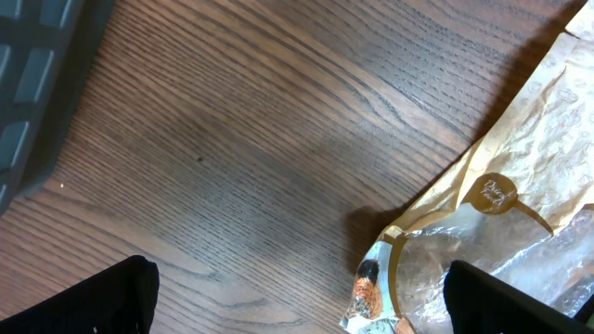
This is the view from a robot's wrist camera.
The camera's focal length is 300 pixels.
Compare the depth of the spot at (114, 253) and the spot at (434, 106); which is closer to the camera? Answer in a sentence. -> That would be the spot at (434, 106).
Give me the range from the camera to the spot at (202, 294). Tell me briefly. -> Roughly 21.6 centimetres.
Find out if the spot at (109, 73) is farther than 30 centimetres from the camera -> Nope
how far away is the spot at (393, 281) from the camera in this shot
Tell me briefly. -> Approximately 16.6 centimetres.
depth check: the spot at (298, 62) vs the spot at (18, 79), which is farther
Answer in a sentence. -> The spot at (298, 62) is deeper.
